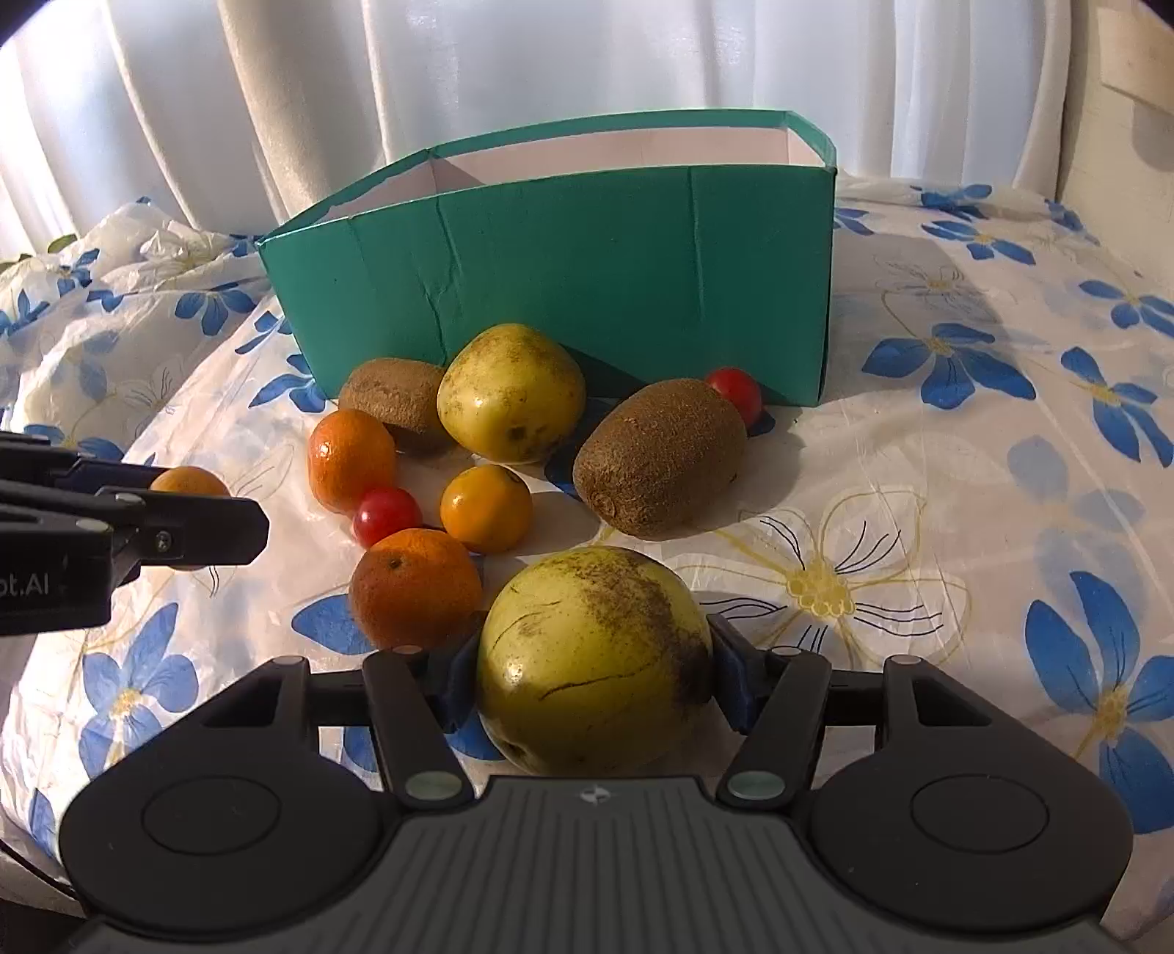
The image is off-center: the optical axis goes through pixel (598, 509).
Report the vector from the camera to the brown fuzzy kiwi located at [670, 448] as three numbers in cm, with axes x right, y down, z forward.
(2.5, -1.5, 17.8)
